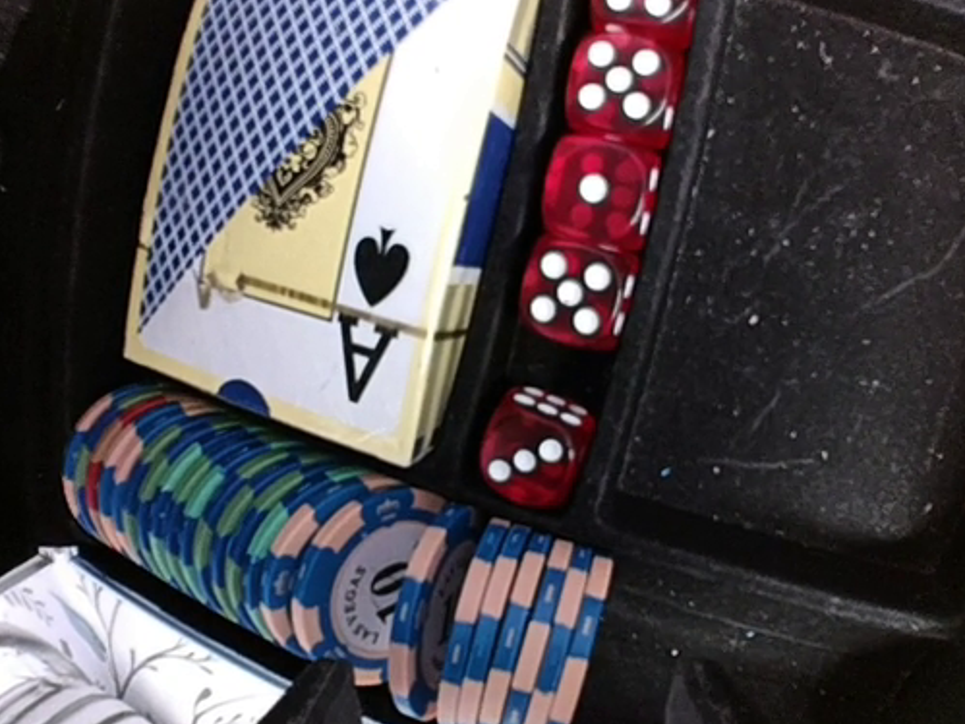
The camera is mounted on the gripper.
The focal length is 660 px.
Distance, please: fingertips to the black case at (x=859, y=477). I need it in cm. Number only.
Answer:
6.9
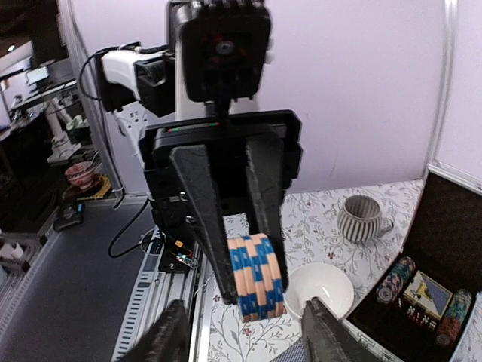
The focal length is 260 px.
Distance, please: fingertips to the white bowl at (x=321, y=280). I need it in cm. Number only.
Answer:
37.8
